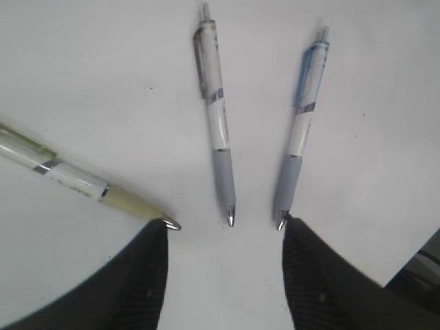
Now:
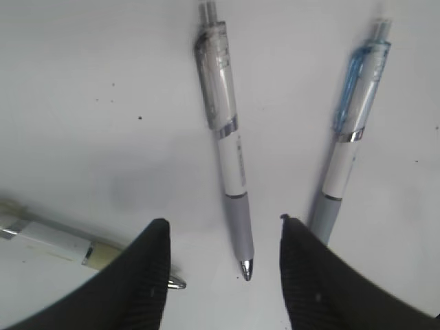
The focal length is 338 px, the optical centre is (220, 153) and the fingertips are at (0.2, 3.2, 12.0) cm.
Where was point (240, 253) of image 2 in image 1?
[225, 199]
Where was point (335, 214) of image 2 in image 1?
[298, 168]
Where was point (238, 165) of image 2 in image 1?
[223, 125]
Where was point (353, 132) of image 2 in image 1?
[308, 105]
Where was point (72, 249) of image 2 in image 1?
[91, 186]
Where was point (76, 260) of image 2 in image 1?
[94, 196]
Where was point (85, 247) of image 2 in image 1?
[101, 187]
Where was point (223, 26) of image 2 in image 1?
[213, 23]
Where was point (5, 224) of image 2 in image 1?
[41, 161]
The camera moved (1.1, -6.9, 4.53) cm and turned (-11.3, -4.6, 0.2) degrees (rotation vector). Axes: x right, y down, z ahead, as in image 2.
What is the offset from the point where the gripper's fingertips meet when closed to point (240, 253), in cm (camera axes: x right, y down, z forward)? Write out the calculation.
In image 1: (225, 199)
Lens distortion: small
Corrected for the turn = (225, 199) rotated by (11.3, 4.6, -0.2) degrees = (252, 132)
Disparity in y = 132 − 253 = -121 px
Pixels from centre = 132 − 153 = -21 px
Depth = (focal length × move down − pixels from centre × move ahead) ÷ disparity = (338 × (-6.9) − (-21) × 4.53) ÷ (-121) = (-2332.2 − (-95.13)) ÷ (-121) = -2237.07 ÷ (-121) = 18.5 cm
Right of the camera = (x − centre x) × depth ÷ focal length = (240 − 220) × 18.5 ÷ 338 = 1.1 cm
Down from the camera = (y − centre y) × depth ÷ focal length = (253 − 153) × 18.5 ÷ 338 = 5.5 cm
From the fingertips = (right, down, depth) − fingertips = (1.1, 5.5, 18.5) − (0.2, 3.2, 12.0) = (0.9, 2.3, 6.5) cm
Between the fingers? no
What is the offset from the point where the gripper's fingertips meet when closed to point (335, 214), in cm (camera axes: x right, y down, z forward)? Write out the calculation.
In image 1: (298, 168)
Lens distortion: small
Corrected for the turn = (298, 168) rotated by (11.3, 4.6, -0.2) degrees = (328, 100)
Disparity in y = 100 − 214 = -114 px
Pixels from centre = 100 − 153 = -53 px
Depth = (focal length × move down − pixels from centre × move ahead) ÷ disparity = (338 × (-6.9) − (-53) × 4.53) ÷ (-114) = (-2332.2 − (-240.09)) ÷ (-114) = -2092.11 ÷ (-114) = 18.4 cm
Right of the camera = (x − centre x) × depth ÷ focal length = (335 − 220) × 18.4 ÷ 338 = 6.3 cm
Down from the camera = (y − centre y) × depth ÷ focal length = (214 − 153) × 18.4 ÷ 338 = 3.3 cm
From the fingertips = (right, down, depth) − fingertips = (6.3, 3.3, 18.4) − (0.2, 3.2, 12.0) = (6.1, 0.1, 6.4) cm
Between the fingers? no
